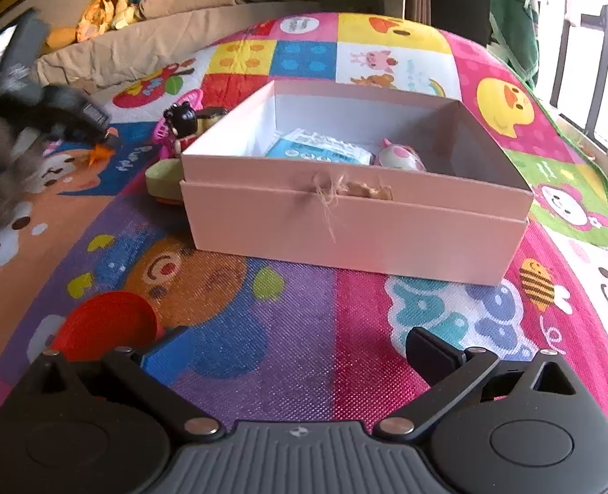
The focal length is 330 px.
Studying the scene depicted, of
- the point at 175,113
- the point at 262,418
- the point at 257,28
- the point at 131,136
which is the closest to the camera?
the point at 262,418

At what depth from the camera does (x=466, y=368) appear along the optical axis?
0.08m

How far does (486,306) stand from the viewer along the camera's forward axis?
0.567 feet

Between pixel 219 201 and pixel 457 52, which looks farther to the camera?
pixel 457 52

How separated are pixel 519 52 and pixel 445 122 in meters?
1.26

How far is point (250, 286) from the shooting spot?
18.7 centimetres

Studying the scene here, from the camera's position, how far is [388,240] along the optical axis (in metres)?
0.18

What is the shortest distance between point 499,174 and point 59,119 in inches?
12.59

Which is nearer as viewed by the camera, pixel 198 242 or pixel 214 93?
pixel 198 242

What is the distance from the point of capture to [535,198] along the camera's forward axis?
30.9 centimetres

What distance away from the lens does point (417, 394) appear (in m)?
0.13

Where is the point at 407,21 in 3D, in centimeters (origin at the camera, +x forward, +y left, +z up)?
(52.1, -20.6, 44.5)

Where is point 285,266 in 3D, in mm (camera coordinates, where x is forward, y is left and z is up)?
(200, 11, -12)

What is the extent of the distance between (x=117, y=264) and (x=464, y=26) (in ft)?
3.82

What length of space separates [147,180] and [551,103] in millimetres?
3358

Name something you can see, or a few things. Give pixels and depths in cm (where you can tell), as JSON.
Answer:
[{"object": "red dish", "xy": [108, 326], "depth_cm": 15.4}, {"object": "pink pig toy", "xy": [399, 157], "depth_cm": 22.9}, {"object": "small black-haired doll", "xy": [182, 121], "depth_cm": 27.7}, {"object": "play mat", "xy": [277, 319], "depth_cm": 17.0}, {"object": "pink box", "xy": [357, 221], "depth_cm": 17.2}, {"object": "blue packet", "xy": [319, 152]}]

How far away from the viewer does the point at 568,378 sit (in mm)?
62

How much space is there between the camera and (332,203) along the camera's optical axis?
168 millimetres
